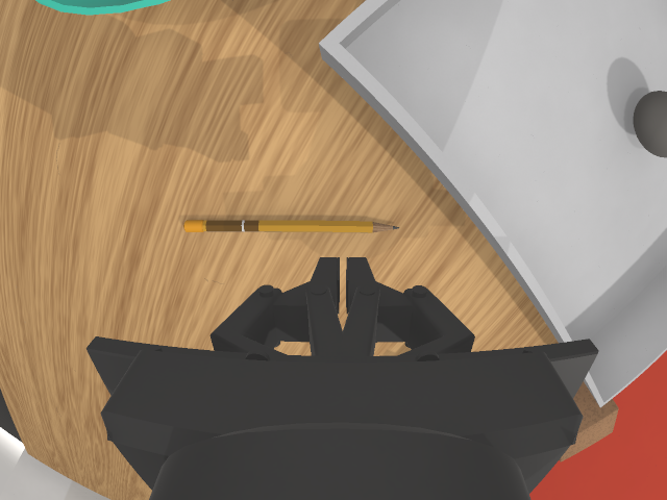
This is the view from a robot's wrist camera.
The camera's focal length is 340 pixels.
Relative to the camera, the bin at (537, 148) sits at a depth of seventeen centimetres.
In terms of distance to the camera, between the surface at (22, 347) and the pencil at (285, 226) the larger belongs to the surface at (22, 347).
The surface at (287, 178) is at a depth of eighteen centimetres.
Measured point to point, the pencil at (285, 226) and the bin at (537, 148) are fifteen centimetres apart.
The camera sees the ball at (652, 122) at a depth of thirteen centimetres.
